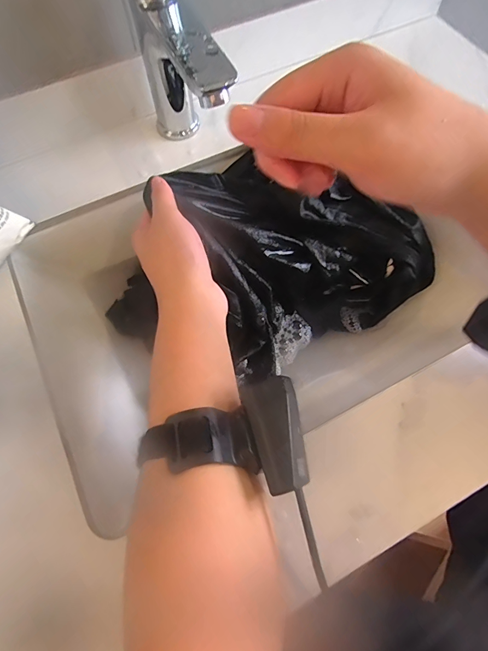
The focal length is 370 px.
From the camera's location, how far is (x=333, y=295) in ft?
1.434

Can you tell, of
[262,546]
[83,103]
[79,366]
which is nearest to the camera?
[262,546]

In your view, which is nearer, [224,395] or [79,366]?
[224,395]

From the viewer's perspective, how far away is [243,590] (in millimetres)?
196

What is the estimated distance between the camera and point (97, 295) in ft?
1.438

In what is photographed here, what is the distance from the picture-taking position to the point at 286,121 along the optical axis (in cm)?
17.2

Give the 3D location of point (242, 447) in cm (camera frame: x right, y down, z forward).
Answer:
(-0.1, 7.7, 23.2)

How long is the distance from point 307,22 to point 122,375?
1.869ft

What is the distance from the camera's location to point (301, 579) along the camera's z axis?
9.74 inches

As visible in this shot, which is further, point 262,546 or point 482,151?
point 262,546

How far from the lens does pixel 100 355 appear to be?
384mm

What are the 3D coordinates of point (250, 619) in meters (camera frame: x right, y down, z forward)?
(0.003, 0.152, 0.190)

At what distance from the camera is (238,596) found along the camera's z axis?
19.2 centimetres

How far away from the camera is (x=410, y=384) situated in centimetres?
29.8

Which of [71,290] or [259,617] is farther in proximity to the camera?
[71,290]

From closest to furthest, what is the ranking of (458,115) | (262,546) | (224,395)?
(458,115) < (262,546) < (224,395)

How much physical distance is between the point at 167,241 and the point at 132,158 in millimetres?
170

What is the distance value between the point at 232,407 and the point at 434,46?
0.575 m

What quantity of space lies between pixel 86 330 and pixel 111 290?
0.071m

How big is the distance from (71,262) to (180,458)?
0.295 metres

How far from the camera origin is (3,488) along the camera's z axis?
1.314ft

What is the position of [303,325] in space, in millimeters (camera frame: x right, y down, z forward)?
(67, 0, 416)

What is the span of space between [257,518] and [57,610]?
28.9 cm
